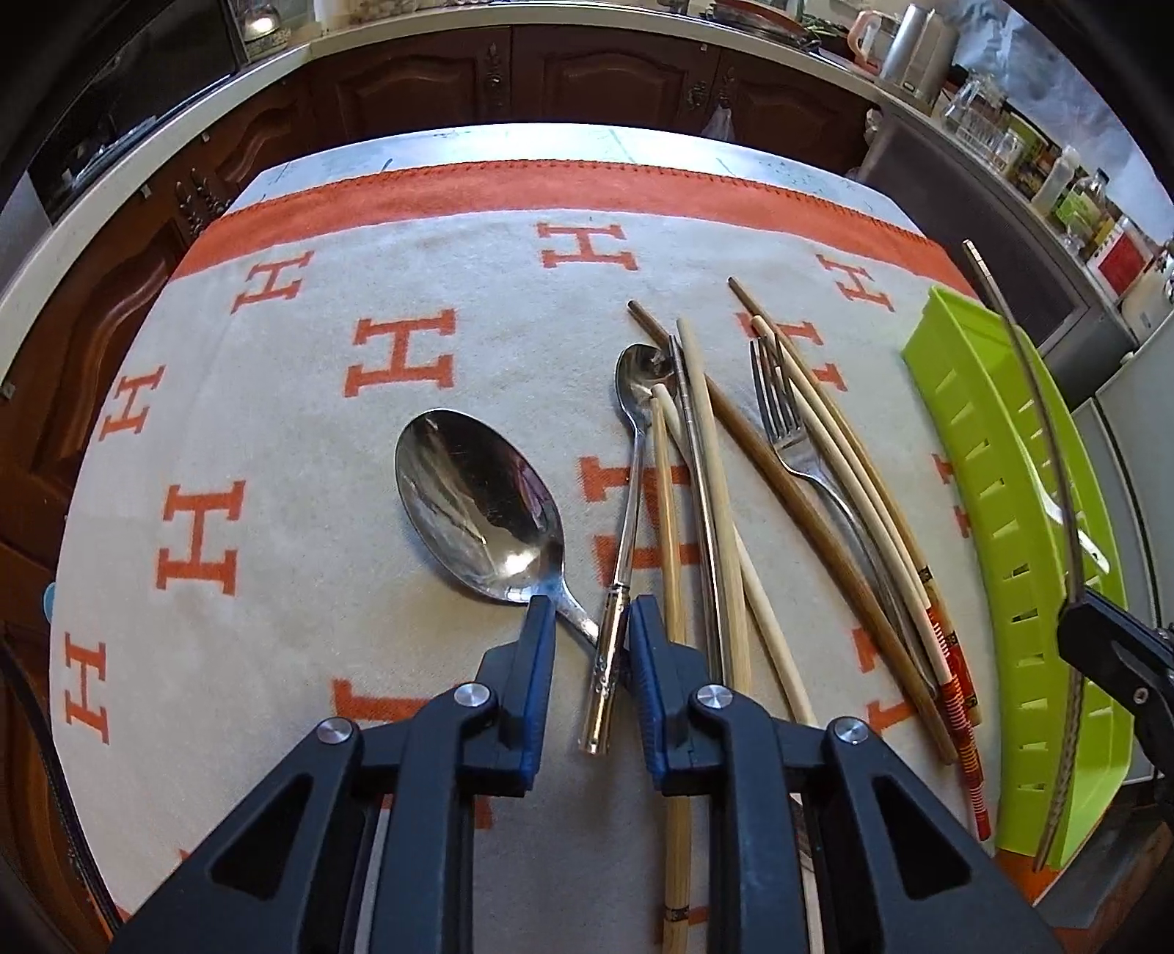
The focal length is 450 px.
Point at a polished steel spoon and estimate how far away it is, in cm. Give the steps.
Location: (478, 505)
Edges: (449, 571), (553, 500)
Span in the image = sqrt((553 - 449)**2 + (571 - 500)**2) = 126 px
Physical span ~ 3.7 cm
Depth = focal length * physical span / span in the image = 450 * 3.7 / 126 = 13.2 cm
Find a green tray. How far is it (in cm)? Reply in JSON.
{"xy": [960, 356], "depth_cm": 15.6}
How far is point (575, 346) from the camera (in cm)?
17.5
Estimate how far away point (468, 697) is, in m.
0.08
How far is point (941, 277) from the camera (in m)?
0.26
